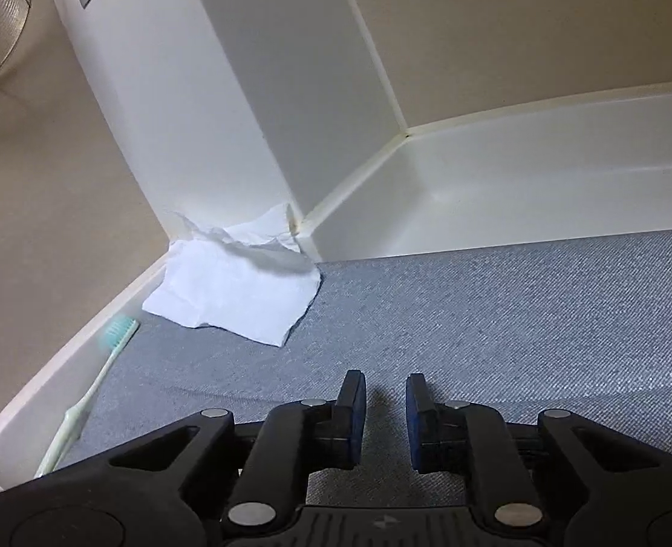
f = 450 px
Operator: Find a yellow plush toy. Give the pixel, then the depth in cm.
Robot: I can't tell, because I don't see any yellow plush toy.
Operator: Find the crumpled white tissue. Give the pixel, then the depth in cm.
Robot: (237, 284), 28 centimeters
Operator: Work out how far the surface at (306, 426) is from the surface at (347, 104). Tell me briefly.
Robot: Around 27 centimeters, point to point.
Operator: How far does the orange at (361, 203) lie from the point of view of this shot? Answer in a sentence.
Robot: There isn't an orange in this view.
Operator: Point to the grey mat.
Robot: (573, 332)
